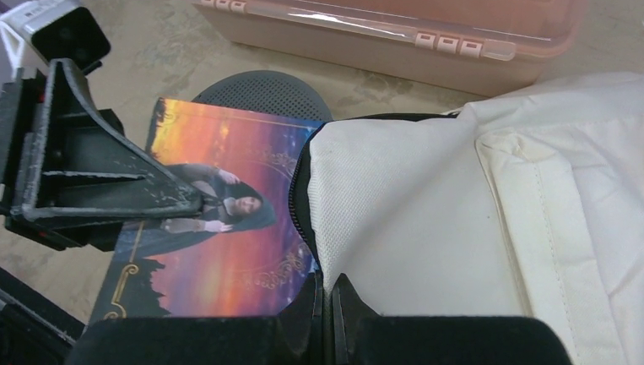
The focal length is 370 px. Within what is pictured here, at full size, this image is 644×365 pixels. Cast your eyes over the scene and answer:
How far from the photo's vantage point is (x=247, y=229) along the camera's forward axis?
0.212 meters

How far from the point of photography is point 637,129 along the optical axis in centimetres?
29.3

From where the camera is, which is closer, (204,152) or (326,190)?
(326,190)

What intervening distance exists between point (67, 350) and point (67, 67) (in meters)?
0.375

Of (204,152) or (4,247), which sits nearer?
(204,152)

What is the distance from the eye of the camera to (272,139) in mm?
237

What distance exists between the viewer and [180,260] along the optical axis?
203 mm

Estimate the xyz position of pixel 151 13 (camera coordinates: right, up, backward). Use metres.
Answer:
(-0.272, 0.270, -0.592)

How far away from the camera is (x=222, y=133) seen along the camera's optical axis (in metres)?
0.236

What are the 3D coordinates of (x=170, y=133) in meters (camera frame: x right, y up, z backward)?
(-0.096, 0.031, -0.235)

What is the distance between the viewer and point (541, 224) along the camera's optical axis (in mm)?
282

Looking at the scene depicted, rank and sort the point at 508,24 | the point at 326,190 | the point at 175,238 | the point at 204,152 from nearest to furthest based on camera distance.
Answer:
the point at 326,190 → the point at 175,238 → the point at 204,152 → the point at 508,24

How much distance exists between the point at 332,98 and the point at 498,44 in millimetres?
208

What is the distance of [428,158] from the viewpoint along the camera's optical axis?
184 millimetres

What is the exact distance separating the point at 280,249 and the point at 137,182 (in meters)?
0.089

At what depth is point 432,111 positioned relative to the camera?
0.415m

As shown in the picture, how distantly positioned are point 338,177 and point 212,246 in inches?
3.95

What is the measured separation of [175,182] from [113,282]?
6.2 centimetres

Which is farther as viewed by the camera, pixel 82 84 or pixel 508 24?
pixel 508 24

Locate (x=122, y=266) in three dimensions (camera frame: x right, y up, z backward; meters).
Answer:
(-0.108, -0.046, -0.200)

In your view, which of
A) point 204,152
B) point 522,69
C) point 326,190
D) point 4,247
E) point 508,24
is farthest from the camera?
point 4,247

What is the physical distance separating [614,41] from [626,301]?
0.292 meters

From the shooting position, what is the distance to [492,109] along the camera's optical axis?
12.63 inches
